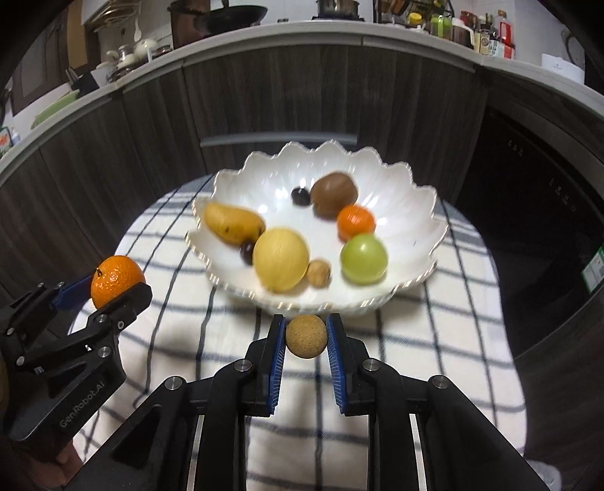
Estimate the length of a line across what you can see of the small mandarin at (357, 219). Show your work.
Real size ≈ 4.5 cm
Edge pixels: (336, 227), (372, 215)
Size in pixels = sqrt((372 - 336)^2 + (227 - 215)^2) = 38 px
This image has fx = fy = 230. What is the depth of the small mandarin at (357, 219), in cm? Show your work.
Distance from the camera = focal length * real size / size in pixels = 230 * 4.5 / 38 = 27.2 cm
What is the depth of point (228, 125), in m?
0.699
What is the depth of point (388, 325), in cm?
21.7
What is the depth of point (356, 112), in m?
0.608
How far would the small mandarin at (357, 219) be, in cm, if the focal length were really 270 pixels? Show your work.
Distance from the camera = focal length * real size / size in pixels = 270 * 4.5 / 38 = 32.0 cm
